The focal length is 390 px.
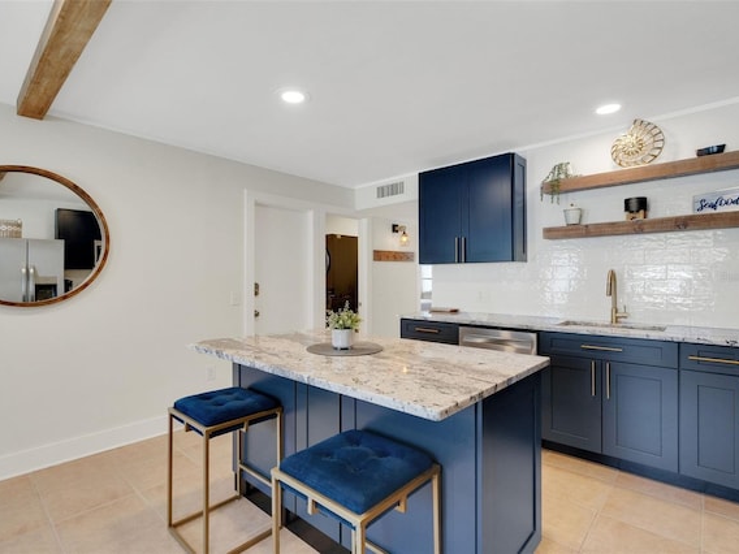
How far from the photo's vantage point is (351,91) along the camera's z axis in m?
2.43

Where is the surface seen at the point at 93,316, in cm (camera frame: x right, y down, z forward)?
(-207, 30, 284)

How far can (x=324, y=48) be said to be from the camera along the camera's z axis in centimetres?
197

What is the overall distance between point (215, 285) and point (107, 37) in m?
2.14

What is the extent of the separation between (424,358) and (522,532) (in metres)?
0.83

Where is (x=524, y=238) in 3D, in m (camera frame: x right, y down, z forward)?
(1.38, -0.34, 3.56)

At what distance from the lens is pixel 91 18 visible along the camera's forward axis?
1569 mm

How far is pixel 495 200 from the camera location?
3492mm

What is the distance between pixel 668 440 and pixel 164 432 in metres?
3.60

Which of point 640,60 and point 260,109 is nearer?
point 640,60

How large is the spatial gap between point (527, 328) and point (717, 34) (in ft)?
6.27

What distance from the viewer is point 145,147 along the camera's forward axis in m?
3.12

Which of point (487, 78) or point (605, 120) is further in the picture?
point (605, 120)

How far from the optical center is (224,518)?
2.08m

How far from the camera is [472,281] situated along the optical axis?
395 centimetres

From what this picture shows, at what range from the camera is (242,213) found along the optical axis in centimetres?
378

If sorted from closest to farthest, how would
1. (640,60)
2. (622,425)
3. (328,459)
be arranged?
(328,459)
(640,60)
(622,425)

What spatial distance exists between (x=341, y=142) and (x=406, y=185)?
1302 mm

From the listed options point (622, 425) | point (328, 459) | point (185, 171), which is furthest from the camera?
point (185, 171)

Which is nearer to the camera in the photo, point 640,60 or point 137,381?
point 640,60

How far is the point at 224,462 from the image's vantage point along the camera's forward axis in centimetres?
269

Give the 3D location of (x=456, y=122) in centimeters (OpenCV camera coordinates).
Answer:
(63, -114, 294)

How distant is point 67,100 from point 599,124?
371 cm
